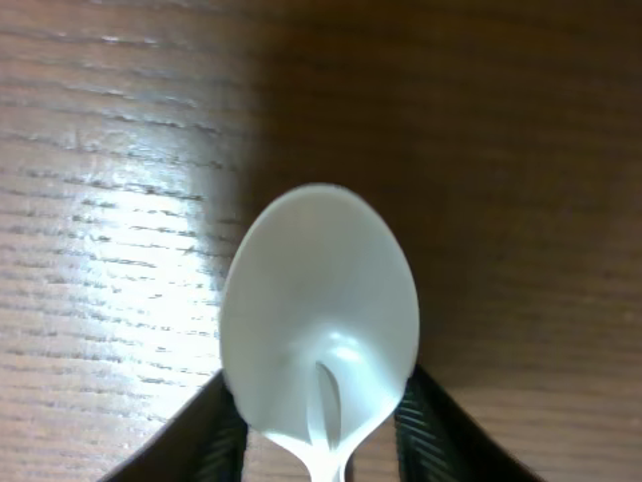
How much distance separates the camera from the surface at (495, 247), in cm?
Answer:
8.3 cm or so.
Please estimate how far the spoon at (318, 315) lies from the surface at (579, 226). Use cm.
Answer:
Just about 5.1 cm.
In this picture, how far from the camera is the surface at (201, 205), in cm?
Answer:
That's 7.9 cm.
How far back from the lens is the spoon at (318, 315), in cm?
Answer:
7.9 cm, roughly.
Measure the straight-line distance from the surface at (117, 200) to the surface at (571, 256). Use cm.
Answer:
Roughly 8.6 cm.
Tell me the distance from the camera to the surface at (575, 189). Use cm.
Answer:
Depth: 7.8 cm.
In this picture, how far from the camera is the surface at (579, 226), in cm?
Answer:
8.1 cm from the camera.
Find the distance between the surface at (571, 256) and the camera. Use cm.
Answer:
Its depth is about 8.4 cm.
